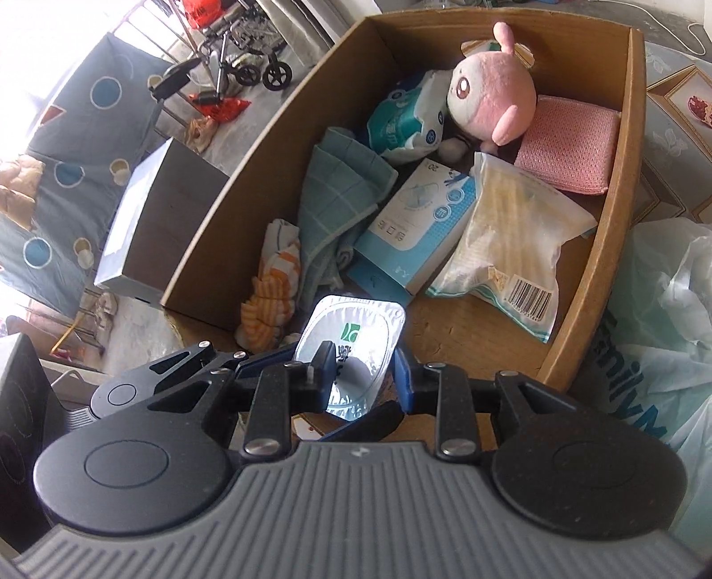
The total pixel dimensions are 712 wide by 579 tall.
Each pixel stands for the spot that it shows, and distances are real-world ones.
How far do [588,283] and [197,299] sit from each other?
29.0cm

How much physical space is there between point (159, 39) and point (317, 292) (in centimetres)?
262.2

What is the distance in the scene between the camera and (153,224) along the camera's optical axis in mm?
1001

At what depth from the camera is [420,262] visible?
0.256 metres

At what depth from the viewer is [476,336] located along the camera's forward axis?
0.230 metres

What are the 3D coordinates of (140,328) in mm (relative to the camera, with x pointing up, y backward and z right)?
(-326, -1533, -1219)

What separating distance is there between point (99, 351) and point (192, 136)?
5.440ft

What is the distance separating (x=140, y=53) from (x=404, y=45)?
237.2 centimetres

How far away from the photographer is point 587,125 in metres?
0.214

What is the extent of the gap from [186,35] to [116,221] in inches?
63.81

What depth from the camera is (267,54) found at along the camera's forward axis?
1.516 m

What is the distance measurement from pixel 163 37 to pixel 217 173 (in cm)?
158.5

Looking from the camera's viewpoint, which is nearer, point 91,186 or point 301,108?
point 301,108

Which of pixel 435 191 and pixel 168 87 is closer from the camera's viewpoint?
pixel 435 191

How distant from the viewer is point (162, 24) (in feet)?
5.211

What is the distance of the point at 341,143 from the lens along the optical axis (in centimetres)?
29.9

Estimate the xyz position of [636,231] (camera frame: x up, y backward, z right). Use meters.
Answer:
(0.021, -0.138, 0.152)

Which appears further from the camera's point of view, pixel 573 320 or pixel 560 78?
pixel 560 78

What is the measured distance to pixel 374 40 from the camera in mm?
311

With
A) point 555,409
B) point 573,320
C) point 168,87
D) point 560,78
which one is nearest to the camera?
point 555,409

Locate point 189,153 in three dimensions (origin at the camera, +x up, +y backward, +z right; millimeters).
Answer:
(475, -1185, -708)

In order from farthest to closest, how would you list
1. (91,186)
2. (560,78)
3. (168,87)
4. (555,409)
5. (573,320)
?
(91,186)
(168,87)
(560,78)
(573,320)
(555,409)

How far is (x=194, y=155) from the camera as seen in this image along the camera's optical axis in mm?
1209
